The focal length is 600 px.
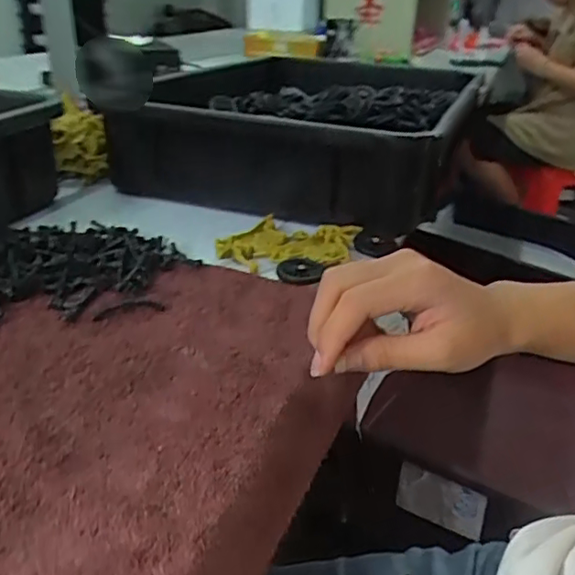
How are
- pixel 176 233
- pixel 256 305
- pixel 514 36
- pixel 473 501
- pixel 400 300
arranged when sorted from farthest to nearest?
pixel 514 36 → pixel 473 501 → pixel 176 233 → pixel 256 305 → pixel 400 300

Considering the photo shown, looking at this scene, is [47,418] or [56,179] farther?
[56,179]

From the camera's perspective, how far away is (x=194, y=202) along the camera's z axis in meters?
0.612

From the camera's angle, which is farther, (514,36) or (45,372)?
(514,36)

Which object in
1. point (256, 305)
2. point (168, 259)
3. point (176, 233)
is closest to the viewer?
point (256, 305)

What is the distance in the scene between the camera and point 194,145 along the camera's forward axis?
22.10 inches

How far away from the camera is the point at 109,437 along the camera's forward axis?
308 mm

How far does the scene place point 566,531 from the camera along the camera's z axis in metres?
0.382

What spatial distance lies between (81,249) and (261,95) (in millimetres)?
427

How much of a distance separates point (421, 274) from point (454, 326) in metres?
0.033

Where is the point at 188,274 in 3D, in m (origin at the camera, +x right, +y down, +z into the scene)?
(-0.075, -0.010, 0.456)

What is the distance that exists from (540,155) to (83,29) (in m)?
1.270

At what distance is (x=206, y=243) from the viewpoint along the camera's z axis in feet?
1.947

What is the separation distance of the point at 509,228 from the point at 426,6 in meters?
0.670

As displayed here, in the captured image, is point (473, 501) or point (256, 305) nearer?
point (256, 305)

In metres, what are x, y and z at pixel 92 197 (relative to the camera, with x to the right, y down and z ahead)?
(-0.195, -0.090, 0.603)

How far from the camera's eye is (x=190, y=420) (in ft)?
1.043

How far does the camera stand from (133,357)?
37.1 centimetres

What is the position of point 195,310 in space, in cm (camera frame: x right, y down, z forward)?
(-6.3, 1.6, 41.4)

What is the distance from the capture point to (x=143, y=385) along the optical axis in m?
0.343

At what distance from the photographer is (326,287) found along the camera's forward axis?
326 mm

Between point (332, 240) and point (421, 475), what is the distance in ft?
1.170

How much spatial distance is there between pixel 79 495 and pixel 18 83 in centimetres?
119.7
